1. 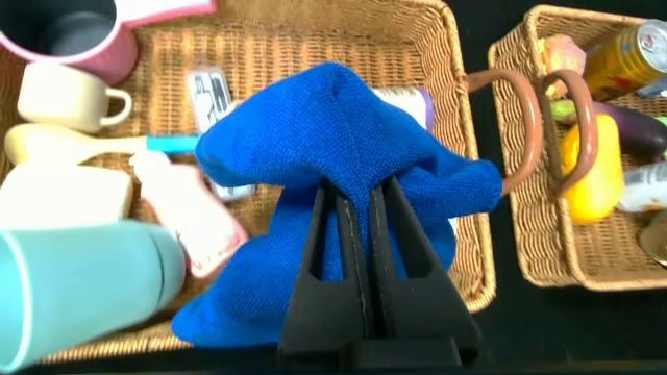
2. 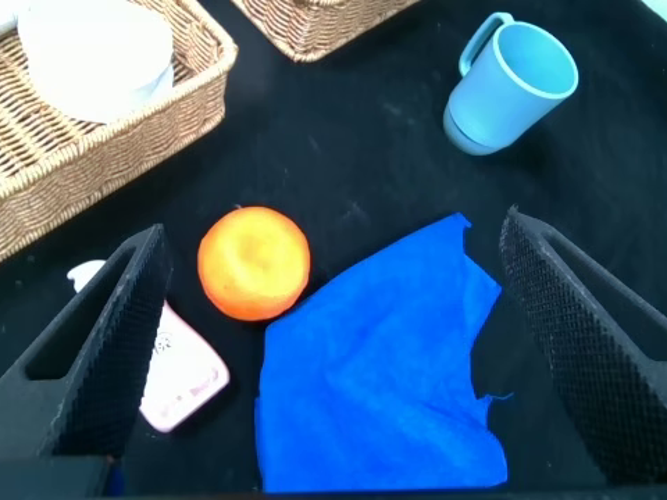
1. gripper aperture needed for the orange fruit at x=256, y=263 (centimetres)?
Roughly 7.1 cm
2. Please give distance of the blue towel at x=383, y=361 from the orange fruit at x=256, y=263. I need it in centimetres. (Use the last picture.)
Roughly 10.3 cm
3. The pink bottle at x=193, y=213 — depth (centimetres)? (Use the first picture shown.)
Roughly 26.5 cm
